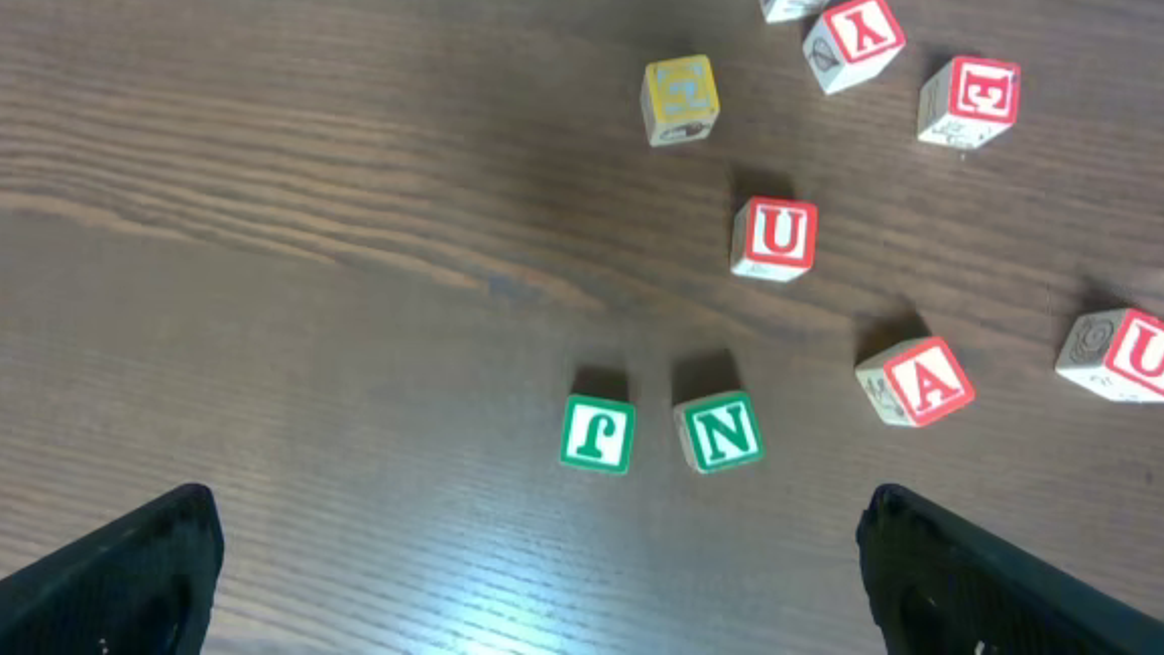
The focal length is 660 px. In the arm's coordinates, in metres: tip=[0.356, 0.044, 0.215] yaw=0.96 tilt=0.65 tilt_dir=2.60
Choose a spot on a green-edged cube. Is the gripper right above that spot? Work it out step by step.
Green-edged cube: at (598, 436)
Where the gripper would land: (553, 452)
Gap right in the picture ≈ 0.019 m
Gap up in the picture ≈ 0.009 m
Picture right, in the arm's axes = (cos(yaw), sin(yaw)) = (cos(0.96), sin(0.96)) = (0.574, 0.819)
Picture up, in the arm's axes = (-sin(yaw), cos(yaw)) = (-0.819, 0.574)
Move = gap right · picture right + gap up · picture up = 0.019 · (0.574, 0.819) + 0.009 · (-0.819, 0.574) = (0.004, 0.021) m
New position = tip + move = (0.356, 0.044) + (0.004, 0.021) = (0.360, 0.065) m
Distance to move = √(0.004² + 0.021²) = 0.021 m
Lined up (within 0.02 m)? 0.021 ≥ 0.02, so no
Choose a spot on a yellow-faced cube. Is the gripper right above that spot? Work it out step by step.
Yellow-faced cube: at (678, 91)
Where the gripper would land: (553, 452)
Gap right in the picture ≈ 0.060 m
Gap up in the picture ≈ 0.169 m
Picture right, in the arm's axes = (cos(yaw), sin(yaw)) = (cos(0.96), sin(0.96)) = (0.574, 0.819)
Picture up, in the arm's axes = (-sin(yaw), cos(yaw)) = (-0.819, 0.574)
Move = gap right · picture right + gap up · picture up = 0.060 · (0.574, 0.819) + 0.169 · (-0.819, 0.574) = (-0.104, 0.146) m
New position = tip + move = (0.356, 0.044) + (-0.104, 0.146) = (0.252, 0.190) m
Distance to move = √((-0.104)² + 0.146²) = 0.179 m
Lined up (within 0.02 m)? 0.179 ≥ 0.02, so no
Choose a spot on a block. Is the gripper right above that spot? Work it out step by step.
Block: at (1118, 351)
Where the gripper would land: (553, 452)
Gap right in the picture ≈ 0.241 m
Gap up in the picture ≈ 0.046 m
Picture right, in the arm's axes = (cos(yaw), sin(yaw)) = (cos(0.96), sin(0.96)) = (0.574, 0.819)
Picture up, in the arm's axes = (-sin(yaw), cos(yaw)) = (-0.819, 0.574)
Move = gap right · picture right + gap up · picture up = 0.241 · (0.574, 0.819) + 0.046 · (-0.819, 0.574) = (0.101, 0.224) m
New position = tip + move = (0.356, 0.044) + (0.101, 0.224) = (0.457, 0.268) m
Distance to move = √(0.101² + 0.224²) = 0.246 m
Lined up (within 0.02 m)? 0.246 ≥ 0.02, so no
